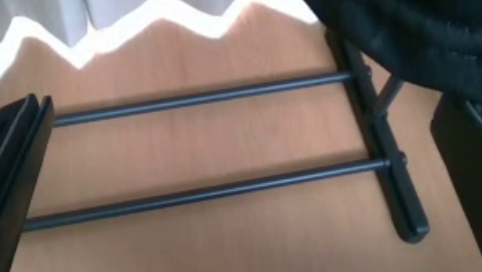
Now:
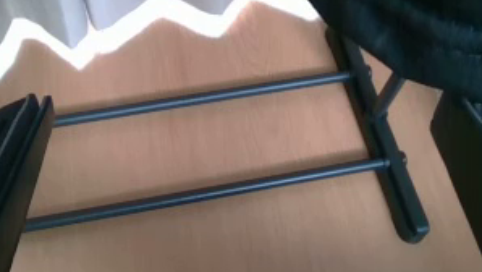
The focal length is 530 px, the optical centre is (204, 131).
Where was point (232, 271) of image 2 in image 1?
[232, 270]
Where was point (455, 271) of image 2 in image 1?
[455, 270]
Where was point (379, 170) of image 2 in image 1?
[379, 170]
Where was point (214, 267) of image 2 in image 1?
[214, 267]
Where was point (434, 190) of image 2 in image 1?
[434, 189]
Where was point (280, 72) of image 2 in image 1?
[280, 71]
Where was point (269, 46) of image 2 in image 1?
[269, 46]
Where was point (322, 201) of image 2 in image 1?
[322, 201]
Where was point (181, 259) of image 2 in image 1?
[181, 259]
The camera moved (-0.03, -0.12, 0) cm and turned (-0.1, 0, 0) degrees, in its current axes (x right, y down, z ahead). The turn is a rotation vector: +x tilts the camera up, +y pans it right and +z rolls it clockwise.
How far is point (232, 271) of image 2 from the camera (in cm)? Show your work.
Same point in image 1: (232, 270)
Lens distortion: small
With the camera's turn undone = (232, 270) rotated by (0.1, 0, 0) degrees = (232, 269)
Disparity in y = 269 - 271 = -2 px, too small to triangulate
Depth ≈ 73.9 cm
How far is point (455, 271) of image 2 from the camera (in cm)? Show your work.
Same point in image 1: (455, 270)
Lens distortion: small
With the camera's turn undone = (455, 270) rotated by (0.1, 0, 0) degrees = (455, 269)
Disparity in y = 269 - 271 = -2 px, too small to triangulate
Depth ≈ 75.0 cm
